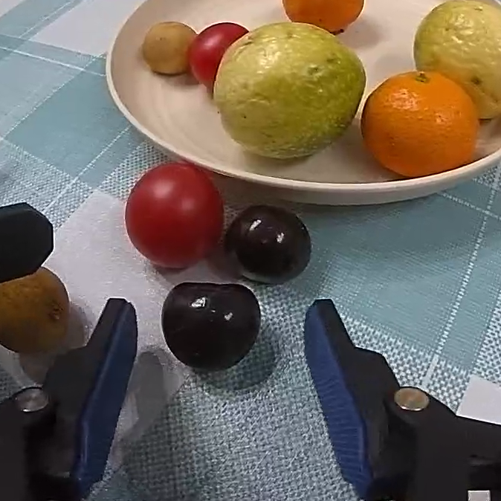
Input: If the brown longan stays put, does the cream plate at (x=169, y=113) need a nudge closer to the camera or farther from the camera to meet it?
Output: Closer.
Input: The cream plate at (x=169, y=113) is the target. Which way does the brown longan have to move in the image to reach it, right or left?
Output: Right.
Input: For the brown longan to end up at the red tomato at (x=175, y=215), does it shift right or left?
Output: Right.
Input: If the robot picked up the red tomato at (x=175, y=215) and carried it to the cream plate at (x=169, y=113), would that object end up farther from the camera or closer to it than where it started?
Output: Farther.
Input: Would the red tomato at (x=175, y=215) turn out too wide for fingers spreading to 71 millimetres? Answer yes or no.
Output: No.
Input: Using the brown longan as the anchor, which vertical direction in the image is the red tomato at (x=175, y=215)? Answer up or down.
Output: Up.
